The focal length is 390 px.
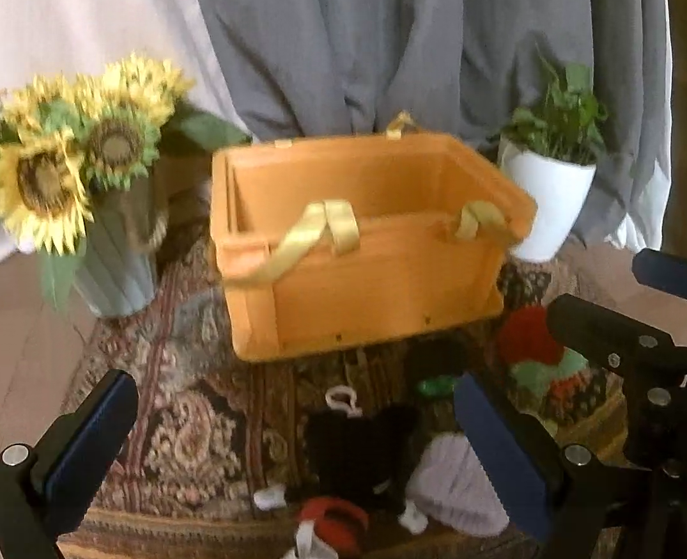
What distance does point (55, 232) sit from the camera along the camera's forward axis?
0.784 feet

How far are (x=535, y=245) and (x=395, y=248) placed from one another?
285 mm

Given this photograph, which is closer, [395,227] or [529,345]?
[395,227]

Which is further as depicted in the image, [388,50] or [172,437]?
[388,50]

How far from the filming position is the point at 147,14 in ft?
1.066

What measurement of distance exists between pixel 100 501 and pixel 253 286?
22.6 centimetres

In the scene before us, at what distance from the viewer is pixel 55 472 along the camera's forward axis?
0.058 metres

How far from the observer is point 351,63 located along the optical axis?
17.74 inches

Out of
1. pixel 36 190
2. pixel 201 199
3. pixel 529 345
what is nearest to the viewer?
pixel 36 190

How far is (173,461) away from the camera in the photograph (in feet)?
0.911

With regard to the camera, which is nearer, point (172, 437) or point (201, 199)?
point (172, 437)

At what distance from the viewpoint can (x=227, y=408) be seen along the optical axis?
32.5 cm

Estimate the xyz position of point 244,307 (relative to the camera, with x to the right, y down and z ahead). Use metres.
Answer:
(-0.089, 0.026, 0.348)

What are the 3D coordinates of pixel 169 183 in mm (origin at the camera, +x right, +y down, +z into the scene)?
(-247, -137, 509)

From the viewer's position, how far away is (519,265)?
1.652 feet

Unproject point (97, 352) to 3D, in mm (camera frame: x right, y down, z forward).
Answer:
(-259, 81, 355)

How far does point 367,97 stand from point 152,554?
0.558 meters

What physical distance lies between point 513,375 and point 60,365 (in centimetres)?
45.7

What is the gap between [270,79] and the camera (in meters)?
0.479

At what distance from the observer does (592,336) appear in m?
0.114

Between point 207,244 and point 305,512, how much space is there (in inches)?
15.16

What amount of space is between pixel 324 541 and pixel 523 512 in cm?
17.2

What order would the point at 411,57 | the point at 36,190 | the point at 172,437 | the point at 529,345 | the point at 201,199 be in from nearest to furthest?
1. the point at 36,190
2. the point at 172,437
3. the point at 529,345
4. the point at 411,57
5. the point at 201,199
